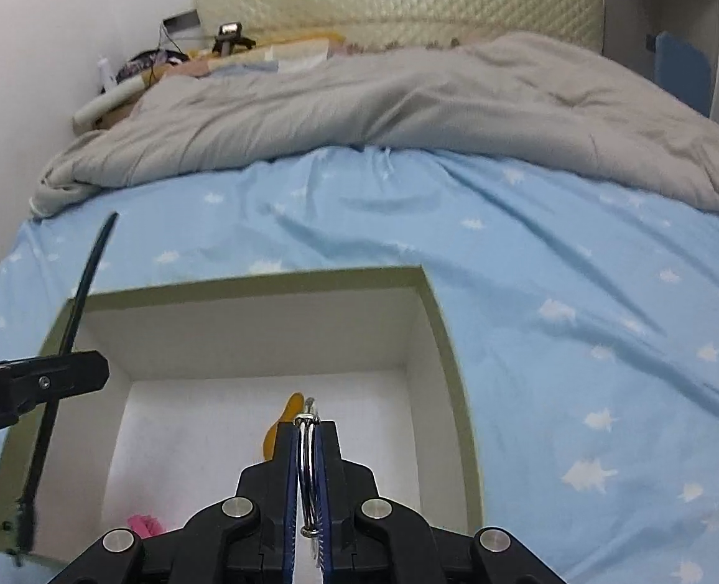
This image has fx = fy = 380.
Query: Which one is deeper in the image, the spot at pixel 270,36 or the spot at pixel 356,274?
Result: spot at pixel 270,36
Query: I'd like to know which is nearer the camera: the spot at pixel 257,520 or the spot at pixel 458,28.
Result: spot at pixel 257,520
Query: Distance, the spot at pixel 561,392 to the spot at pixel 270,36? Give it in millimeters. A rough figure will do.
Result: 1582
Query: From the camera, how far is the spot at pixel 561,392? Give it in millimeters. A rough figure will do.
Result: 265
